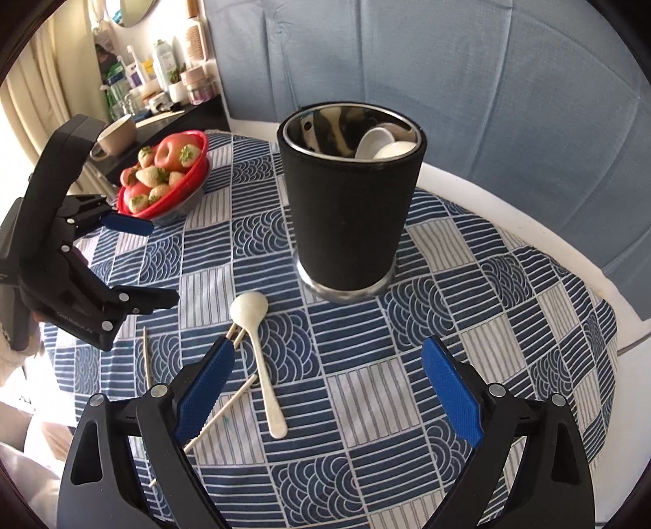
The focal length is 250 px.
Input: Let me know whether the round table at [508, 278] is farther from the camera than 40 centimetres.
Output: no
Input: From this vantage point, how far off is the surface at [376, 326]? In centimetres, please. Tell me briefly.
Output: 24.2 centimetres, roughly.
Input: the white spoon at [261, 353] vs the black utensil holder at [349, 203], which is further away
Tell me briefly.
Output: I'd go with the white spoon.
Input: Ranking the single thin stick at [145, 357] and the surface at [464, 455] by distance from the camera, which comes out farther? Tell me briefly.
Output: The single thin stick at [145, 357], it's more distant.
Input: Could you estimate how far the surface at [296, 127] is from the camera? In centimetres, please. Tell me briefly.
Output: It's about 17.0 centimetres away.
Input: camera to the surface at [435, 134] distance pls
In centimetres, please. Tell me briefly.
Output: Depth: 32.0 centimetres.
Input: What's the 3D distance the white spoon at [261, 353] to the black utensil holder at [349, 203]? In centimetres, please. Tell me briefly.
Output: Around 16.1 centimetres.
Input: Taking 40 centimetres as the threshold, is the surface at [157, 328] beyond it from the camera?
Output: no
